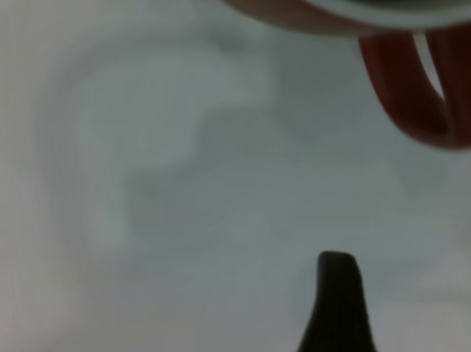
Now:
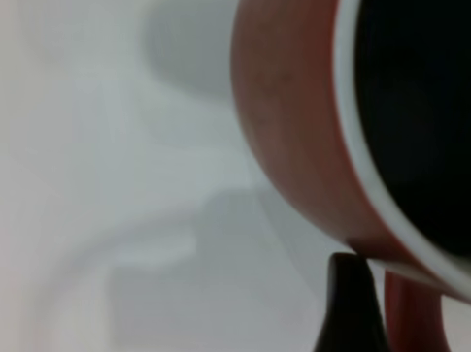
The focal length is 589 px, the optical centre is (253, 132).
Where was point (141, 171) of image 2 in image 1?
out of view
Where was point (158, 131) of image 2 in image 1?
out of view
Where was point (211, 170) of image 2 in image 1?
out of view
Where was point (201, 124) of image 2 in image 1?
out of view
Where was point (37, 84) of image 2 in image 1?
out of view
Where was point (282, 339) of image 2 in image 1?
out of view
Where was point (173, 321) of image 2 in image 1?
out of view
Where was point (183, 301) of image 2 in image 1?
out of view
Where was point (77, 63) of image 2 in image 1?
out of view
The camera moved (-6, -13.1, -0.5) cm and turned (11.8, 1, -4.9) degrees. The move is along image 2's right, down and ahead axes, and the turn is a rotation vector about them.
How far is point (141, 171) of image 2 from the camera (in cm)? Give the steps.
Match in image 1: out of view, so can't triangulate
Depth by eye ~ 17.5 cm
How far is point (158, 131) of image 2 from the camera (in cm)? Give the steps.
Match in image 1: out of view, so can't triangulate
Depth by eye ~ 17.4 cm
